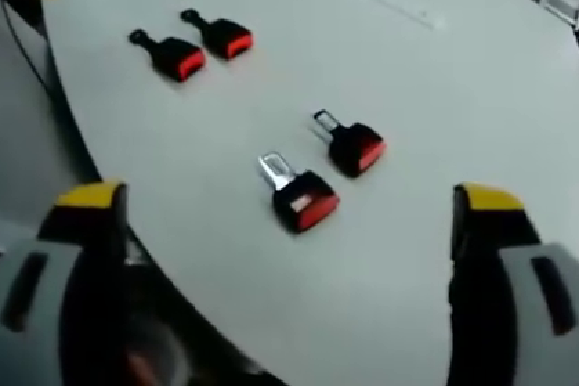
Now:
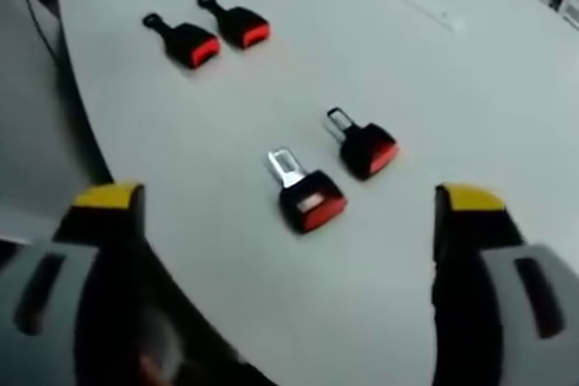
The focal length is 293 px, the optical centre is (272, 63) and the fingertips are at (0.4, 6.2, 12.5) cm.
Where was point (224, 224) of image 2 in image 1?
[219, 229]
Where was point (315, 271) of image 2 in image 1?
[310, 270]
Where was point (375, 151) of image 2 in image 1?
[363, 149]
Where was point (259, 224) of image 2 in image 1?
[252, 227]
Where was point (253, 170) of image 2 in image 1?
[245, 175]
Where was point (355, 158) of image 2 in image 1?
[344, 157]
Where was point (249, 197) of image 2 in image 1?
[242, 201]
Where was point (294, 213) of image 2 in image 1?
[288, 213]
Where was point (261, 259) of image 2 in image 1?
[259, 260]
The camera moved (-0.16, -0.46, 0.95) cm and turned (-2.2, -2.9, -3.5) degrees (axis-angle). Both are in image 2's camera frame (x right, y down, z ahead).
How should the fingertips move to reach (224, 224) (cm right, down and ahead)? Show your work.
Match in image 1: (219, 229)
Lens distortion: too large to triangulate
Depth ~ 23.4 cm
Right of the camera ~ -4.4 cm
Down from the camera ~ 14.6 cm
Offset = (right, down, depth) - fingertips = (-4.4, 14.6, 23.4) - (0.4, 6.2, 12.5) = (-4.8, 8.4, 10.9) cm
Between the fingers? no
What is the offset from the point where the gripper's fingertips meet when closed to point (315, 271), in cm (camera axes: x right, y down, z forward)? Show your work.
Match in image 1: (310, 270)
Lens distortion: too large to triangulate
Depth ~ 20.6 cm
Right of the camera ~ 3.7 cm
Down from the camera ~ 18.1 cm
Offset = (right, down, depth) - fingertips = (3.7, 18.1, 20.6) - (0.4, 6.2, 12.5) = (3.3, 11.9, 8.1) cm
Between the fingers? no
